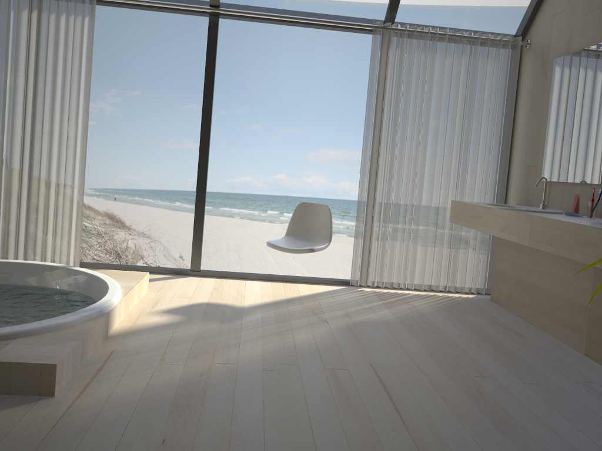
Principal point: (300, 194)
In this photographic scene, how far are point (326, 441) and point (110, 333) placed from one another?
1390 millimetres

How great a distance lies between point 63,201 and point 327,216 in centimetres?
198

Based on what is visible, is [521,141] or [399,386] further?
[521,141]

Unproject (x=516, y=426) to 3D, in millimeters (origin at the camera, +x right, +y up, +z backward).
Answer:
(835, -899, -2017)

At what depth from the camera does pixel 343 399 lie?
6.98 feet

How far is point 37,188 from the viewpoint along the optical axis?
393cm

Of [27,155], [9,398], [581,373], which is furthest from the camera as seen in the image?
[27,155]

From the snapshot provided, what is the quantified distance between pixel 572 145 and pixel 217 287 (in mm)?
2627

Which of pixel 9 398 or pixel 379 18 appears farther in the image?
pixel 379 18

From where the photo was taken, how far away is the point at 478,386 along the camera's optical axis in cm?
238

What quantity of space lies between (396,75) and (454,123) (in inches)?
23.4

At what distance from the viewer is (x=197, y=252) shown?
413 centimetres

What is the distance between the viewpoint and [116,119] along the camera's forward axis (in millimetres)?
13313

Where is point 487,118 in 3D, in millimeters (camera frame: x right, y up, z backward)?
(1478, 604, -4132)

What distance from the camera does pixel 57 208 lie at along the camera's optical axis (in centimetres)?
390

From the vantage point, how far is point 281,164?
1440 centimetres

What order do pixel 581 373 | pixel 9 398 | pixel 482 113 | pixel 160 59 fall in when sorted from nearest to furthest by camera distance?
pixel 9 398 → pixel 581 373 → pixel 482 113 → pixel 160 59

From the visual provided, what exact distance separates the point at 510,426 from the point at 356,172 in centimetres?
1242

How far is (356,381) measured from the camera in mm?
2313

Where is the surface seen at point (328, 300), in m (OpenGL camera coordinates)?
(0.20, -0.76, -3.72)

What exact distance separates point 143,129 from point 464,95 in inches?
432

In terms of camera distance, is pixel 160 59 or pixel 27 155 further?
pixel 160 59

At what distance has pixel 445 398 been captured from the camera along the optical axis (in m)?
2.22
